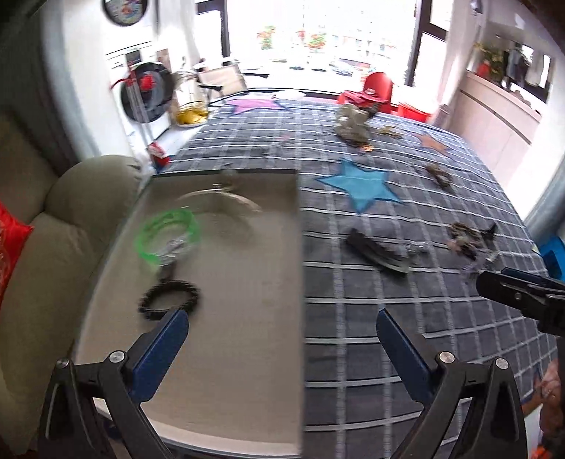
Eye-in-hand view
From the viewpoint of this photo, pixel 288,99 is 59.3 centimetres away.
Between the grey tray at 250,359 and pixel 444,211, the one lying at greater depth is pixel 444,211.
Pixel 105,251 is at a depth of 41.1 centimetres.
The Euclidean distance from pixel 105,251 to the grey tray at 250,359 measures 46.7 centimetres.
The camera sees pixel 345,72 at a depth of 177.9 centimetres.
